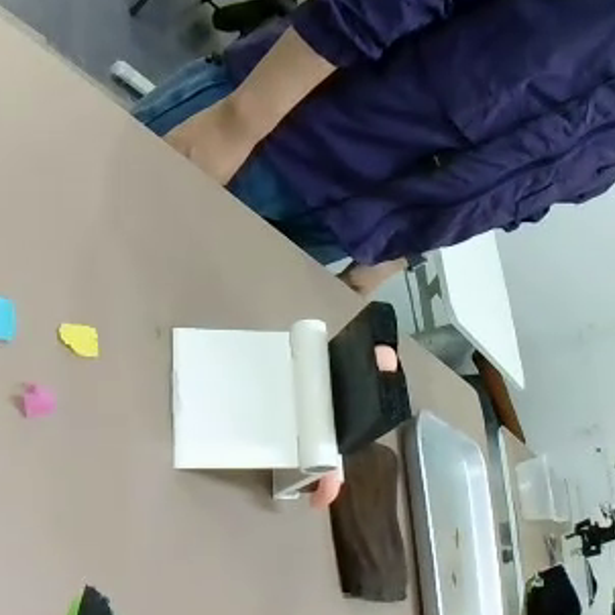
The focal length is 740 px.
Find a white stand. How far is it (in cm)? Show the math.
Position in the image: (253, 394)
Endpoints: (173, 417), (331, 407)
Size in the image = sqrt((331 - 173)^2 + (417 - 407)^2) = 158 px
True size ≈ 11.0 cm
Depth = focal length * true size / size in the image = 740 * 11.0 / 158 = 51.5 cm
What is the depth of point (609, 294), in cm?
335.4
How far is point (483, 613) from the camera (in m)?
0.931
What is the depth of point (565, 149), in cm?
77.1
